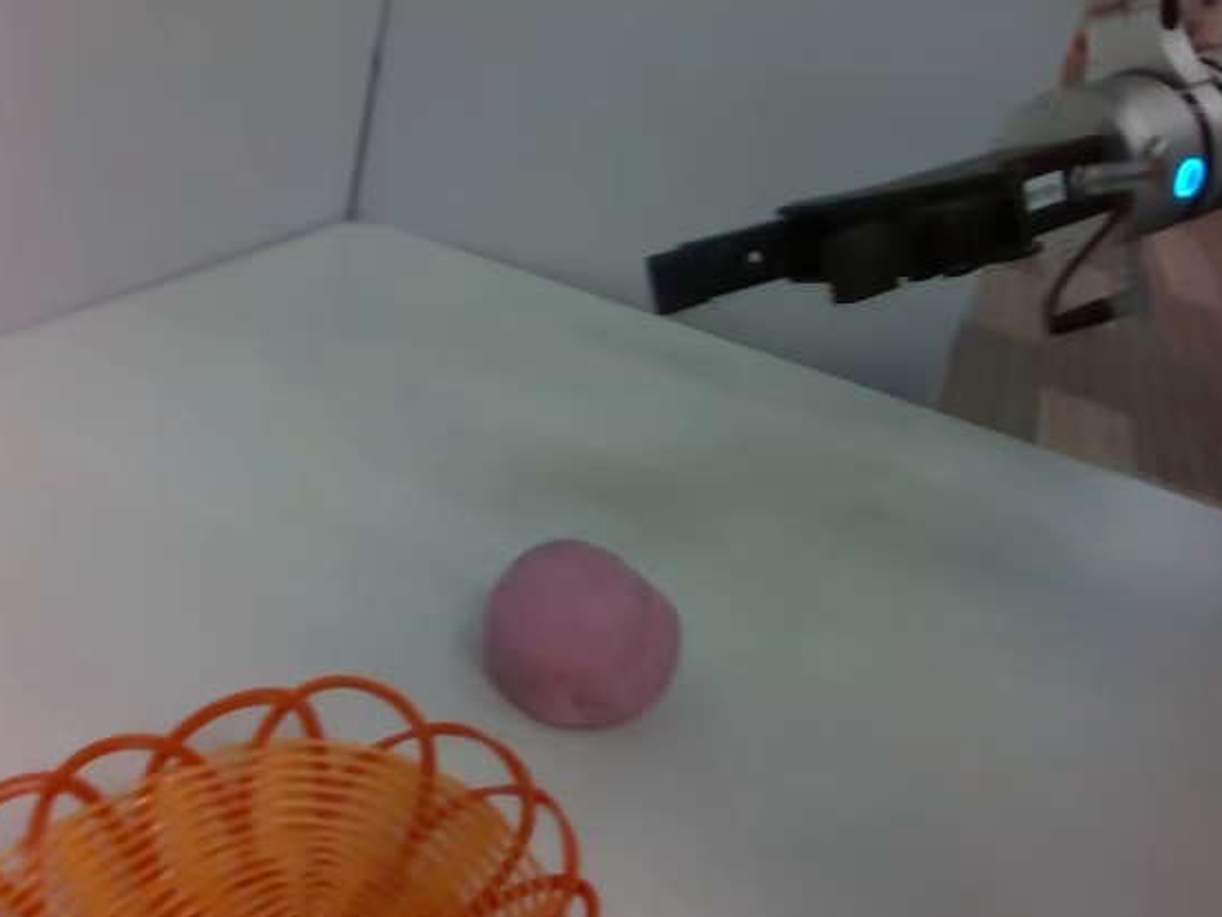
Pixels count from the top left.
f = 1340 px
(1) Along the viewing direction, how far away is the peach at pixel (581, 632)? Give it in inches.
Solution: The range from the camera to the peach at pixel (581, 632) is 15.9 inches.
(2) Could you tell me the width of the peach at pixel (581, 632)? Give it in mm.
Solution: Width-wise, the peach at pixel (581, 632) comes in at 62 millimeters.
